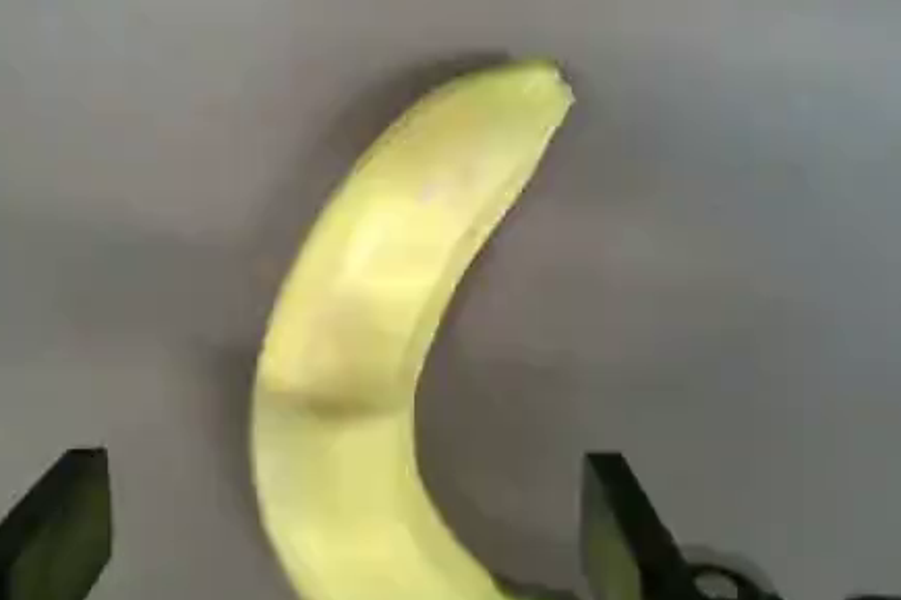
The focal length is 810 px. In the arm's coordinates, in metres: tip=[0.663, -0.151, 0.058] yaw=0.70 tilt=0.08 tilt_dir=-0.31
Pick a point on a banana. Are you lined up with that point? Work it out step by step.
Banana: at (346, 400)
Spot straight below the gripper: (354, 386)
Error right in the picture ≈ -0.002 m
Error up in the picture ≈ -0.004 m
Picture right, in the arm's axes = (cos(yaw), sin(yaw)) = (cos(0.70), sin(0.70)) = (0.765, 0.644)
Picture up, in the arm's axes = (-sin(yaw), cos(yaw)) = (-0.644, 0.765)
Move = error right × picture right + error up × picture up = -0.002 × (0.765, 0.644) + (-0.004) × (-0.644, 0.765) = (0.001, -0.004) m
Goal = tip + move = (0.663, -0.151) + (0.001, -0.004) = (0.664, -0.155) m
Distance to move = √(0.001² + (-0.004)²) = 0.004 m
Lined up (within 0.02 m)? 0.004 < 0.02, so yes
